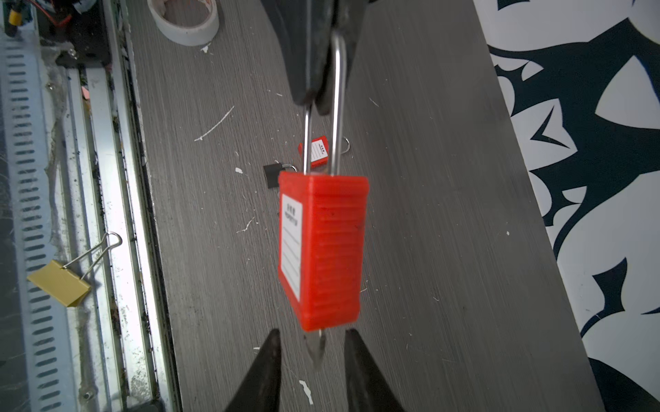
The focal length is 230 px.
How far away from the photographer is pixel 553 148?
1.574 ft

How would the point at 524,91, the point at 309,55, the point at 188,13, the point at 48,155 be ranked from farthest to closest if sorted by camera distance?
the point at 524,91 → the point at 188,13 → the point at 48,155 → the point at 309,55

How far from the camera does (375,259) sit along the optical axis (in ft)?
1.247

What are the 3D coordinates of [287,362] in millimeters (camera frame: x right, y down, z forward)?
(-38, 201, 322)

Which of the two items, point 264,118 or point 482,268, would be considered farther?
point 482,268

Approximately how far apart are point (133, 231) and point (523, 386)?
679 millimetres

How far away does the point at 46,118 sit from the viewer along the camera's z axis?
0.961ft

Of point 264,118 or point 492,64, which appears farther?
point 492,64

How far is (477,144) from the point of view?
0.481m

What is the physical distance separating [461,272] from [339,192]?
452mm

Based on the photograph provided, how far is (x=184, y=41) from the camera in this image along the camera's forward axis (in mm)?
352

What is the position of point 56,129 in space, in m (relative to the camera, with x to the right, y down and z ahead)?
(-0.328, -0.094, 0.294)

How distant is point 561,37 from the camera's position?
441 millimetres

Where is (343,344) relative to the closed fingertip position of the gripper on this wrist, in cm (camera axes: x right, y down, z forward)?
(4.3, 14.0, 25.0)

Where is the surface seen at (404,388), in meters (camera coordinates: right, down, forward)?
(0.138, 0.262, 0.357)

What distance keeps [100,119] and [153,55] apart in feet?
0.381

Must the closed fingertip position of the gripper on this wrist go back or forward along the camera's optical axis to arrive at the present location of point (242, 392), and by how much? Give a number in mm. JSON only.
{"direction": "back", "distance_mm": 25}

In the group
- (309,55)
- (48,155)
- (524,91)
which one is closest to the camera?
(309,55)

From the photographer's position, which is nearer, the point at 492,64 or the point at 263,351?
the point at 263,351

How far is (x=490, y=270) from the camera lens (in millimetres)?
437

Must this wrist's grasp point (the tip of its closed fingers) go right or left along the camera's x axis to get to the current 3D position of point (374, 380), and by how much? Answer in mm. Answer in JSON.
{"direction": "right", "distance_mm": 18}

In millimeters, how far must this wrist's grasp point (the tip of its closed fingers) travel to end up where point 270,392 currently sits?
22

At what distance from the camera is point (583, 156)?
0.444 metres

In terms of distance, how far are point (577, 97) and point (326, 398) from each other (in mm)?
664

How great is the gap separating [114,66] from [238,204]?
249mm

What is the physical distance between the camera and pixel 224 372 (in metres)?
0.301

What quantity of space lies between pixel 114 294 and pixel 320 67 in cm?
36.5
